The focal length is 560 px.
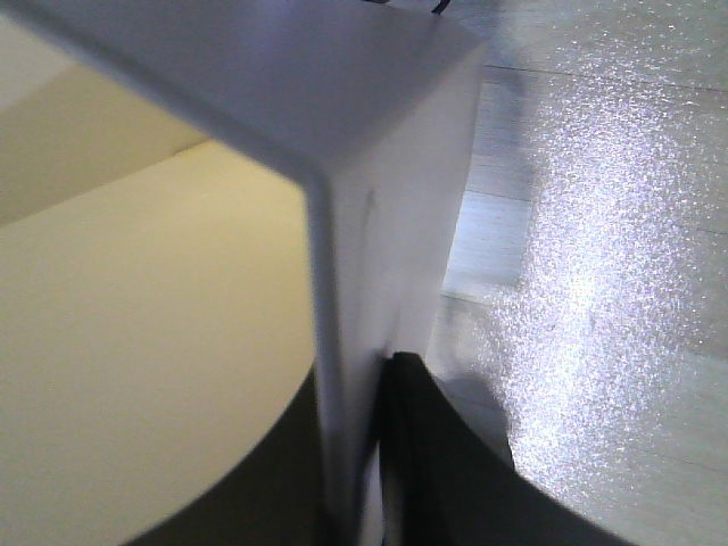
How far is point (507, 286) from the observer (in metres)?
0.639

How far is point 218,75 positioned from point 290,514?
0.180 feet

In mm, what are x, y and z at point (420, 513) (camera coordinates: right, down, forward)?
(6, 29, 63)

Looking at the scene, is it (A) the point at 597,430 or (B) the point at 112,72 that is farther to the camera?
(A) the point at 597,430

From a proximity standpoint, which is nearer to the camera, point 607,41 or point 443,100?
point 443,100

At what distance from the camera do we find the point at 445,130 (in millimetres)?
156

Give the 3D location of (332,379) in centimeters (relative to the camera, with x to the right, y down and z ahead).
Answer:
(-0.5, 1.9, 8.5)

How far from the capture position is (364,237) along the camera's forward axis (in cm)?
8.1

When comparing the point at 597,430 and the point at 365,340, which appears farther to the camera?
the point at 597,430

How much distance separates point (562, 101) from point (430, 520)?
582mm

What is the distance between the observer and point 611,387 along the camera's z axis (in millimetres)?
603

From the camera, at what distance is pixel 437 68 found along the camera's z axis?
126mm

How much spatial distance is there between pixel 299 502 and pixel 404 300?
0.077m

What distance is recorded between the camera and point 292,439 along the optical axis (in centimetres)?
8.2

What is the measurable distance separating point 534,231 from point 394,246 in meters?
0.537

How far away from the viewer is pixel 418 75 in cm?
11.2

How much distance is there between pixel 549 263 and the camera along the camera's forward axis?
61.3 cm

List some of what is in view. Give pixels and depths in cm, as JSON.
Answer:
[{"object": "bin wall", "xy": [387, 205], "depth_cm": 9.2}]
